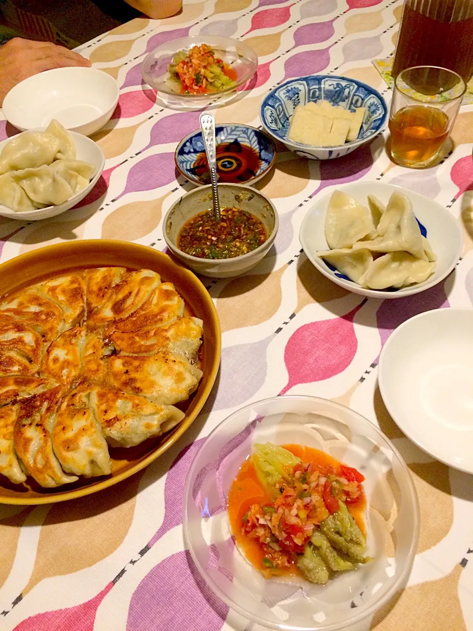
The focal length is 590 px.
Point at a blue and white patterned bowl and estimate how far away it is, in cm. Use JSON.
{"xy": [325, 92], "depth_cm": 69.6}
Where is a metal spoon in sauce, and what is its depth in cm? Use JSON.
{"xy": [211, 156], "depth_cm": 59.5}
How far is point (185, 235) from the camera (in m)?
0.575
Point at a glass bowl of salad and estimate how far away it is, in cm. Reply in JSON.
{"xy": [199, 67], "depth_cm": 75.7}
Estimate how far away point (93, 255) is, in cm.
56.1
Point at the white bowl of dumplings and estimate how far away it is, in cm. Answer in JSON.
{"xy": [381, 240], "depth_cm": 53.7}
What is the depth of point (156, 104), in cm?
75.9
